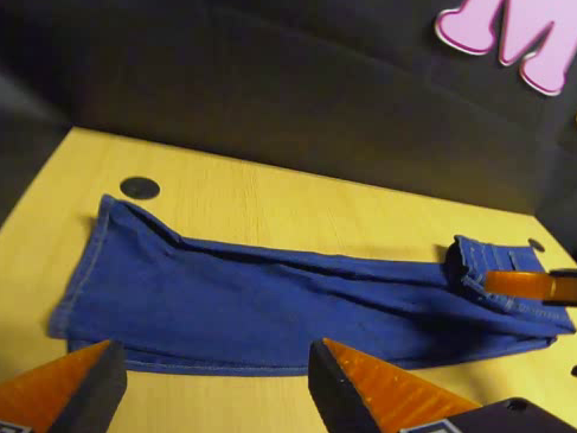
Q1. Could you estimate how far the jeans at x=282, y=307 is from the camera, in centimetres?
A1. ~40.0 cm

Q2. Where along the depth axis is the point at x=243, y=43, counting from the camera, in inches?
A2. ~16.4 in

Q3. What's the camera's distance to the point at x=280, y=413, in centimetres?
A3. ~29.6 cm

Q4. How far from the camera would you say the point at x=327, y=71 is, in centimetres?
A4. ~47.0 cm

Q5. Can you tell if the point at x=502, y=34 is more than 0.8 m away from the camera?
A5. Nope

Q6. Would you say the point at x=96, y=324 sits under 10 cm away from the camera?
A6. Nope

